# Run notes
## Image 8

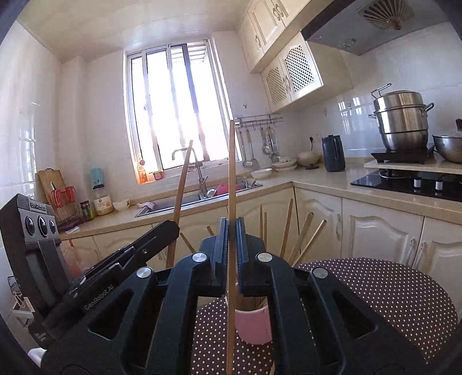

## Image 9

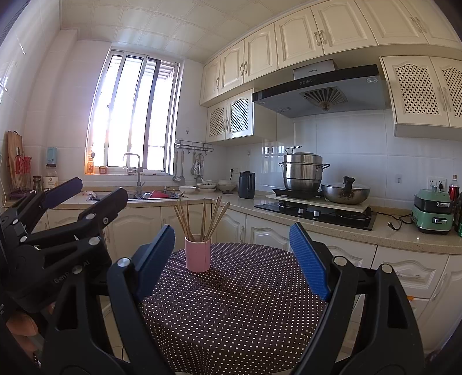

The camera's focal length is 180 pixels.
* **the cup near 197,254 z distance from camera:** 20 inches
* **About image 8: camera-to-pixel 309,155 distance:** 57 inches
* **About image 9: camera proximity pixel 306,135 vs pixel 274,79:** pixel 274,79
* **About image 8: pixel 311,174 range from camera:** 43 inches
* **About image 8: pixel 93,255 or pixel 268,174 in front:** pixel 93,255
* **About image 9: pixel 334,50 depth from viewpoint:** 27 inches
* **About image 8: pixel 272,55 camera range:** 45 inches
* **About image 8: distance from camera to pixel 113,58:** 45 inches
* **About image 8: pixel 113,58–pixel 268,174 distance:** 74 inches
